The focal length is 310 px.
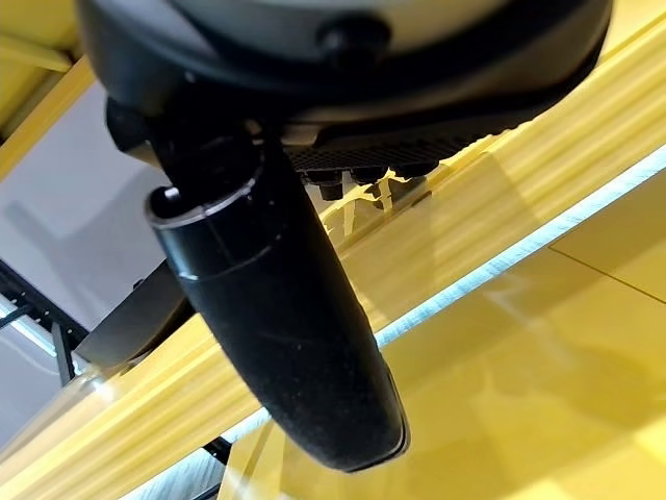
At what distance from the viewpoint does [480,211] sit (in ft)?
0.389

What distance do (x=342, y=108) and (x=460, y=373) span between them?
50.5 centimetres

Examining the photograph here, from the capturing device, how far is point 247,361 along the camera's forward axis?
6.6 cm

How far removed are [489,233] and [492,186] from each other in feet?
0.057

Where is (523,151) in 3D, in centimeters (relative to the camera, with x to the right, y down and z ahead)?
(7.1, -4.0, 11.6)

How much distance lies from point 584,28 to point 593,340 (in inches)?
18.81

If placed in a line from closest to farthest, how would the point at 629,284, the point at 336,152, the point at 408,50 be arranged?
1. the point at 408,50
2. the point at 336,152
3. the point at 629,284

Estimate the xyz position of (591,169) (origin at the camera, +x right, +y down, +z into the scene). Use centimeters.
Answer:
(9.7, -3.4, 11.7)

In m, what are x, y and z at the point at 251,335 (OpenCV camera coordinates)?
(-0.016, 0.015, 0.063)

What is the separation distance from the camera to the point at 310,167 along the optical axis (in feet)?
0.248

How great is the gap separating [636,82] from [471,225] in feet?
0.246

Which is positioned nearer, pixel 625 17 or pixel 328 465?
pixel 328 465

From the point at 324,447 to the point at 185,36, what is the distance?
0.281 ft

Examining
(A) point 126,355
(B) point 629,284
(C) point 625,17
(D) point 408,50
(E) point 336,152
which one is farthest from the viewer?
(B) point 629,284

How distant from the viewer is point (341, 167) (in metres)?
0.076

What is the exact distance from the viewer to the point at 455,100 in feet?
0.170

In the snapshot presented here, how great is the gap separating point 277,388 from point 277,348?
0.035 feet

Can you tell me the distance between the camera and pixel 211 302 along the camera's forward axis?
0.061 m

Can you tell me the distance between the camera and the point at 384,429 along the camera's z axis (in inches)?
3.13

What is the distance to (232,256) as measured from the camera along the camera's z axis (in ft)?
0.186

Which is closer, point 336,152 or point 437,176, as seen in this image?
point 336,152

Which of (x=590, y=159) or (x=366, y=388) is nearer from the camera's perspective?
(x=366, y=388)

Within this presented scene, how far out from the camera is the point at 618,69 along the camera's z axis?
0.358ft
